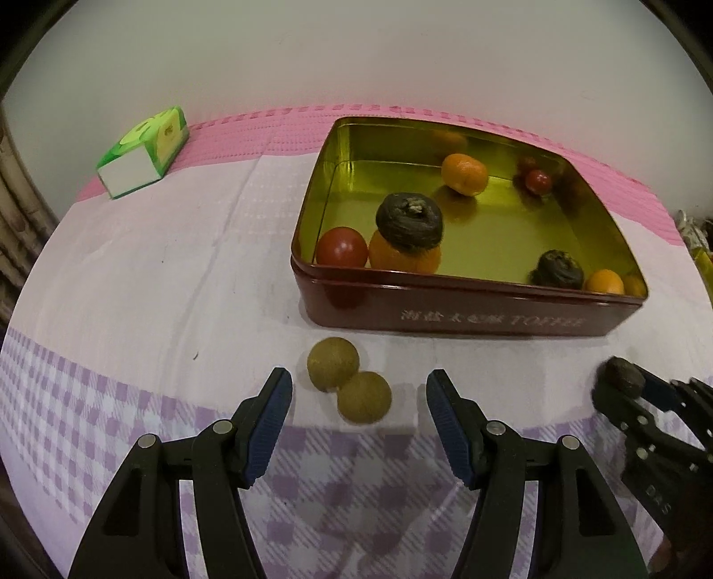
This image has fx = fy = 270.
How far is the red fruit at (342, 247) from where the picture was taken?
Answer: Maybe 14.8 cm.
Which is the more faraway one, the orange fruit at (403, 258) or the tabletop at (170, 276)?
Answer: The tabletop is further.
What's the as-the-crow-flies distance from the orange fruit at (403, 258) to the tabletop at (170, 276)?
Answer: That's roughly 16.8 cm.
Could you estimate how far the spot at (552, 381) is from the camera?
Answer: It's about 13.3 cm away.
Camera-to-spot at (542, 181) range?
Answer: Its depth is about 20.9 cm.
